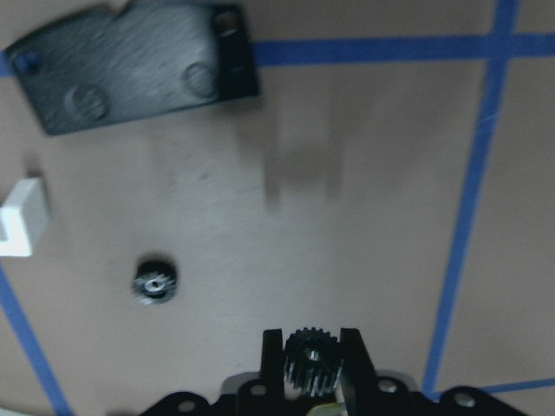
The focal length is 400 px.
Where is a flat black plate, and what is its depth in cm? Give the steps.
Location: (130, 74)
Edges: (18, 82), (248, 36)
Size in pixels = √((248 - 18)² + (82 - 36)²) = 235 px
True size ≈ 8.7 cm
Depth = focal length × true size / size in pixels = 400 × 8.7 / 235 = 14.8 cm
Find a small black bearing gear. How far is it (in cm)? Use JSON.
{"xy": [311, 357], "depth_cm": 13.4}
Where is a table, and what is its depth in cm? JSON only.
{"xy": [347, 234], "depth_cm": 21.1}
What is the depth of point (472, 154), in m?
0.20
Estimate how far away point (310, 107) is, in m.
0.18
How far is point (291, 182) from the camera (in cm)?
19.2
